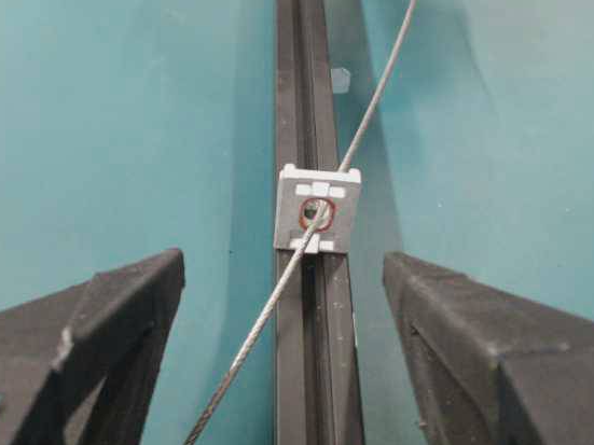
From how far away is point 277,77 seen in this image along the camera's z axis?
244mm

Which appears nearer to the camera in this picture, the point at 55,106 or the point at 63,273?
the point at 63,273

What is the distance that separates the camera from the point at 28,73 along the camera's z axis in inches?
11.38

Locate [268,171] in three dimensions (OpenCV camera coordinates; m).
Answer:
(-0.010, -0.019, 0.262)

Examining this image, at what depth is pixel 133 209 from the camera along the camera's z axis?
24.3cm

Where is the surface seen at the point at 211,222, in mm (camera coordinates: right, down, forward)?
(-29, 0, 242)

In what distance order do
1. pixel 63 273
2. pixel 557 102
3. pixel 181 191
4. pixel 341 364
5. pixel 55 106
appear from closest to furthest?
1. pixel 341 364
2. pixel 63 273
3. pixel 181 191
4. pixel 55 106
5. pixel 557 102

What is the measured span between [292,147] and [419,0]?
7.27 inches

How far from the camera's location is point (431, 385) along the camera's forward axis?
12.9cm

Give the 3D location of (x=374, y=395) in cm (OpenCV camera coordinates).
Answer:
(2.2, 5.0, 20.2)

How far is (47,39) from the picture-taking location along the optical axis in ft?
1.008

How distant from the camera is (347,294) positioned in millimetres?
179

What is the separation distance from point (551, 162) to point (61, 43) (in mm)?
213

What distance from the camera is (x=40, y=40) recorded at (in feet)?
1.004

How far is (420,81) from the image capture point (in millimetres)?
315

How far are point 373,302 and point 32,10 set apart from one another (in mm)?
213

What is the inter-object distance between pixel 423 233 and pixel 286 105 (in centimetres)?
6.7

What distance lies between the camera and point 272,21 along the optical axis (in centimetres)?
33.5

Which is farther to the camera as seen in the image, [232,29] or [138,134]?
[232,29]

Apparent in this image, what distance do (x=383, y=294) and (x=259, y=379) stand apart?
0.171 ft

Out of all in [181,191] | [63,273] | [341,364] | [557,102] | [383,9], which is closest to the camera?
[341,364]

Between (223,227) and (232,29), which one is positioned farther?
(232,29)

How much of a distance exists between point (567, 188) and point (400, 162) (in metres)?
0.066
